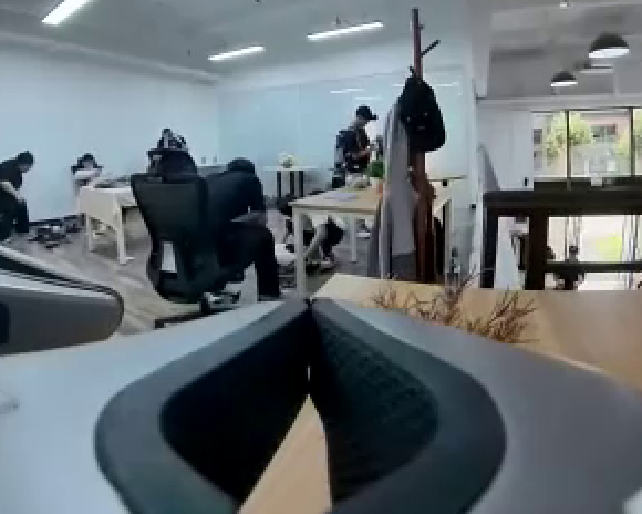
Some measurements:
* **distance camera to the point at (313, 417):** 57.6 centimeters
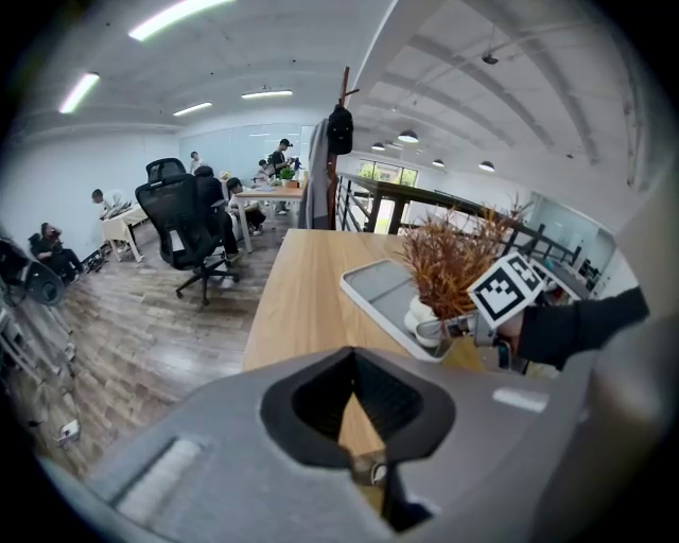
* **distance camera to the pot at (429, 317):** 27.3 centimeters
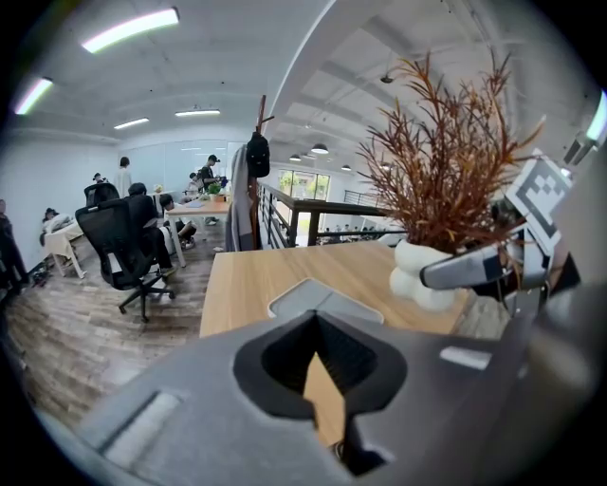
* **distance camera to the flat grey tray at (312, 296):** 47.7 centimeters
